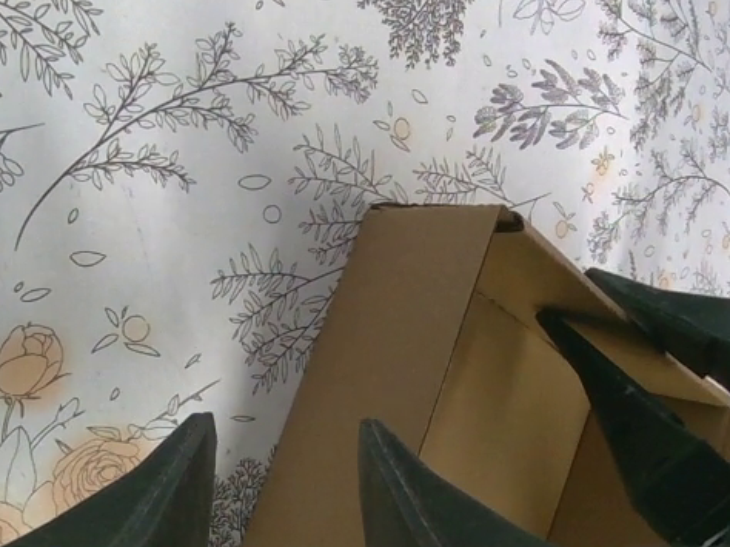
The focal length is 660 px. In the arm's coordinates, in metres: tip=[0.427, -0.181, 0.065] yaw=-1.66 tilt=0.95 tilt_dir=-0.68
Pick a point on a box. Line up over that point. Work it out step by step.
Box: at (433, 359)
Where the gripper would land: (175, 387)
Offset right in the image ≈ 0.054 m
Offset up in the image ≈ 0.010 m
Image right, in the arm's axes = (cos(yaw), sin(yaw)) = (cos(-1.66), sin(-1.66)) = (-0.089, -0.996)
Image up, in the arm's axes = (-sin(yaw), cos(yaw)) = (0.996, -0.089)
Move = offset right × image right + offset up × image up = 0.054 × (-0.089, -0.996) + 0.010 × (0.996, -0.089) = (0.005, -0.055) m
Goal = tip + move = (0.427, -0.181) + (0.005, -0.055) = (0.432, -0.236) m
Distance to move = √(0.005² + (-0.055)²) = 0.055 m
Lined up before moving (within 0.02 m)? 0.055 ≥ 0.02, so no
